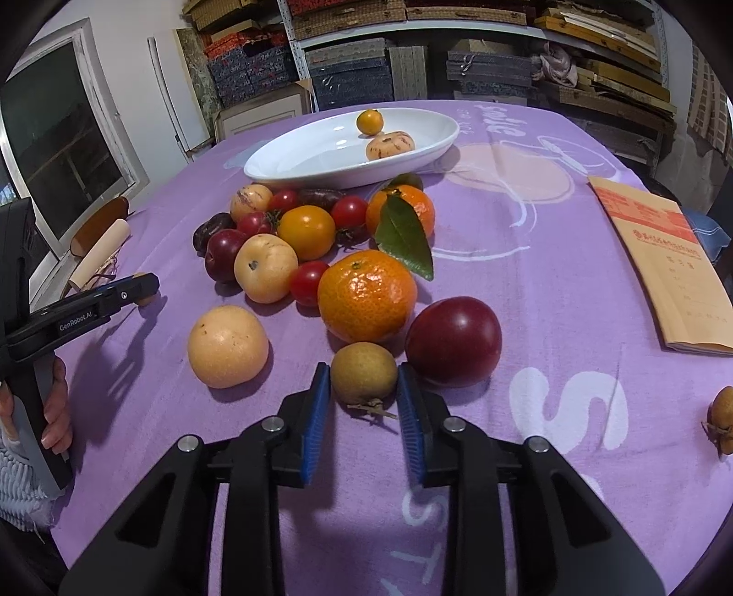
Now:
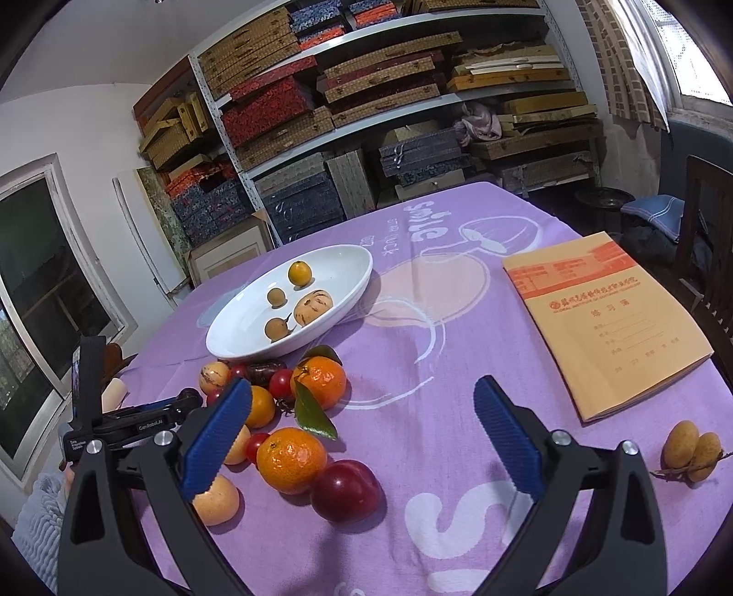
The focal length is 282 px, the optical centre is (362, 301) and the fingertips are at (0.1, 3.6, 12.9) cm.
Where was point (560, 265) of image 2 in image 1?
[639, 206]
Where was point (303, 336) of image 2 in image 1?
[379, 168]
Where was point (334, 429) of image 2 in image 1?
[430, 266]
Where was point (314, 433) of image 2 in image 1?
[405, 265]
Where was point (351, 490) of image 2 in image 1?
[485, 334]
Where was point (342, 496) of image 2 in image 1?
[468, 342]
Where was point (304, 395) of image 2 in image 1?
[400, 214]
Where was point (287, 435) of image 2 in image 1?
[376, 258]
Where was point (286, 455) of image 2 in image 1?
[374, 281]
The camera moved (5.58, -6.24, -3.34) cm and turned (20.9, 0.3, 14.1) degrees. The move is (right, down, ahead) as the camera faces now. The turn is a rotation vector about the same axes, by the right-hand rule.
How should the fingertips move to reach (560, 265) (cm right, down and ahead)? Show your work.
Match in image 1: (639, 206)
Lens distortion: too large to triangulate
Depth ≈ 24.6 cm
Right of the camera ≈ 21.2 cm
Down from the camera ≈ -3.9 cm
Offset = (right, down, depth) - fingertips = (21.2, -3.9, 24.6) - (0.1, 3.6, 12.9) = (21.1, -7.5, 11.7) cm
Between the fingers? no
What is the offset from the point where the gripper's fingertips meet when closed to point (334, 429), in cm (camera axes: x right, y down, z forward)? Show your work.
Match in image 1: (430, 266)
Lens distortion: small
Corrected for the turn = (430, 266) rotated by (-20.9, -0.3, -14.1) degrees = (431, 353)
Shift in x = 431 - 334 = 97 px
Pixels from centre = 431 - 362 = 69 px
Depth = (focal length · move right - pixels from centre · move ahead) / shift = (282 · 5.58 - 69 · (-3.34)) / 97 = (1573.56 - (-230.46)) / 97 = 1804.02 / 97 = 18.6 cm
Right of the camera ≈ -2.0 cm
Down from the camera ≈ 9.1 cm
Offset = (right, down, depth) - fingertips = (-2.0, 9.1, 18.6) - (0.1, 3.6, 12.9) = (-2.1, 5.5, 5.7) cm
Between the fingers? no
